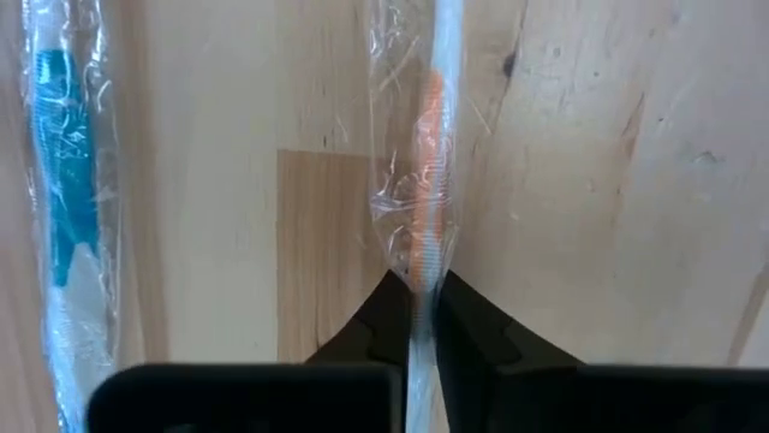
**With depth held fixed, what translation aligns the gripper with the toothbrush @ <76, 334> (centimeters)?**
9.0 left, 0.7 down

**What's the range from the camera to the toothbrush @ <76, 334> (centimeters)?**
10.0

